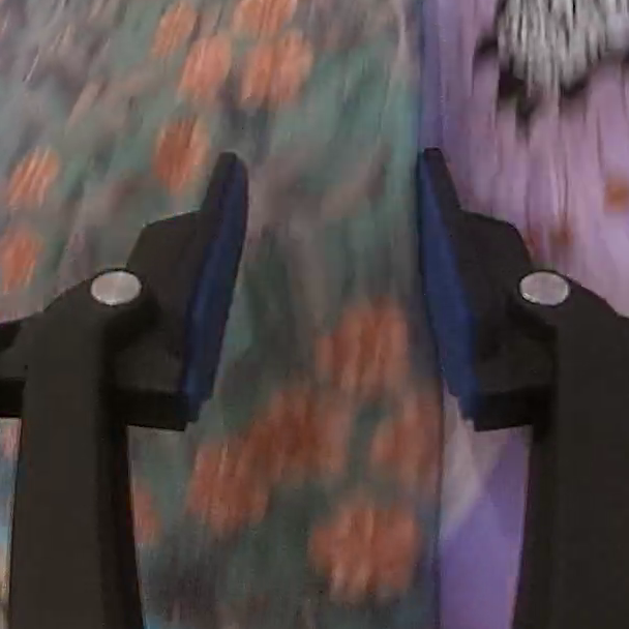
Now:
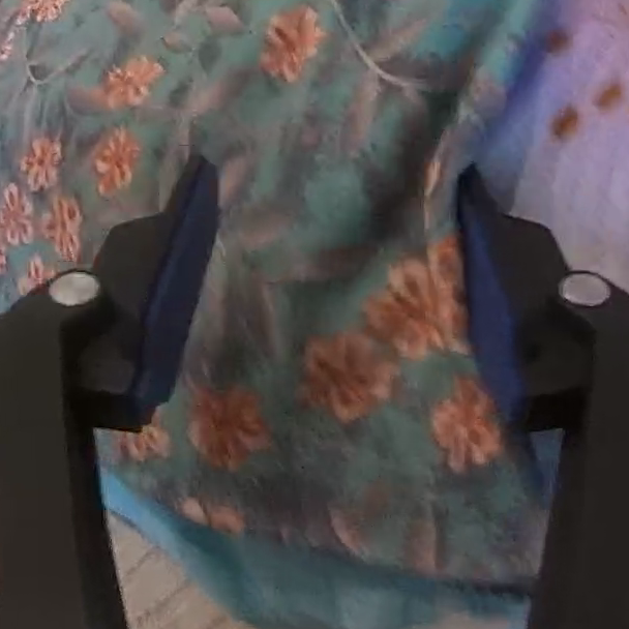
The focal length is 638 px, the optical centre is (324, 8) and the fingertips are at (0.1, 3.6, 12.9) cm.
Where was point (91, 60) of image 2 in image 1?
[0, 149]
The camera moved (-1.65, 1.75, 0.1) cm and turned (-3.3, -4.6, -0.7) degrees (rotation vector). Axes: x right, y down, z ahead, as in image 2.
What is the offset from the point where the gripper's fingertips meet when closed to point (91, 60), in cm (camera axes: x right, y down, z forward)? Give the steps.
Same point in image 1: (0, 149)
Lens distortion: too large to triangulate
Depth: about 18.7 cm
Right of the camera: about -7.2 cm
Down from the camera: about 1.6 cm
From the fingertips = (right, down, depth) - fingertips = (-7.2, 1.6, 18.7) - (0.1, 3.6, 12.9) = (-7.3, -2.0, 5.8) cm
If I closed now, would that point be between the fingertips? no
